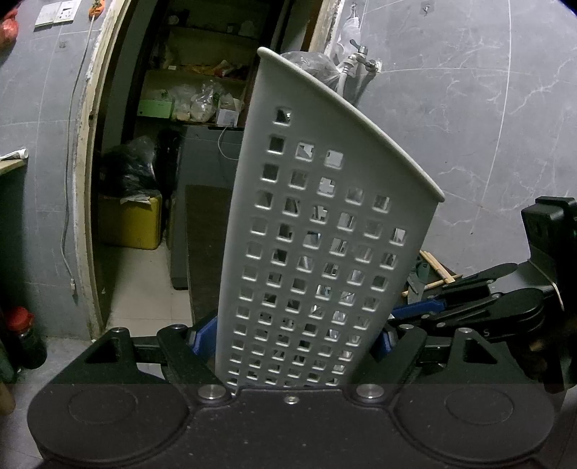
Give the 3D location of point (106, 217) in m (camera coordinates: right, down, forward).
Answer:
(-1.272, -0.228, 1.555)

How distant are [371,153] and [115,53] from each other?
101.9cm

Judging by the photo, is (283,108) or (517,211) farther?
(517,211)

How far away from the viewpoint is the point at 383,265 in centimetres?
8.9

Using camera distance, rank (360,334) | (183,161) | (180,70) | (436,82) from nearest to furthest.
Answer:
(360,334) → (436,82) → (183,161) → (180,70)

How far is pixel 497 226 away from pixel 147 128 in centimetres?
210.8

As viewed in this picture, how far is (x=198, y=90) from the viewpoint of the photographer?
5.649 ft

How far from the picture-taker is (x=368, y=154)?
77 mm

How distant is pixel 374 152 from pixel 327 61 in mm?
763

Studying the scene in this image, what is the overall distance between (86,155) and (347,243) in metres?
0.935

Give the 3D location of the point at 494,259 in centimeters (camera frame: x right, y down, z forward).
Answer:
(38.3, 1.9, 39.7)

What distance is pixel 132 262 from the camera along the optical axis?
1644mm

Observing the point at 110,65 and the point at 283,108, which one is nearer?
the point at 283,108

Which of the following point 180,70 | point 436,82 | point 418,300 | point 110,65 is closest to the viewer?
point 418,300

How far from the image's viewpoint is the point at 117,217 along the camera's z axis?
5.209 ft

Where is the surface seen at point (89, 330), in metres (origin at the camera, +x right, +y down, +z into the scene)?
(-0.866, 0.349, 0.891)

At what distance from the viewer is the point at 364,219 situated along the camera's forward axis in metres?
0.085

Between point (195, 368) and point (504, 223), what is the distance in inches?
20.85

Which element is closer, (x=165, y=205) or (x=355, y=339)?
(x=355, y=339)

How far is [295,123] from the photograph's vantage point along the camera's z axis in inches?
2.99

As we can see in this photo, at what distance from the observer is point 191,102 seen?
1749 mm

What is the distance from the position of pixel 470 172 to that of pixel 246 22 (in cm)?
206.2

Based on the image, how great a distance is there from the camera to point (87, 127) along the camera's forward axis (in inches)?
23.84
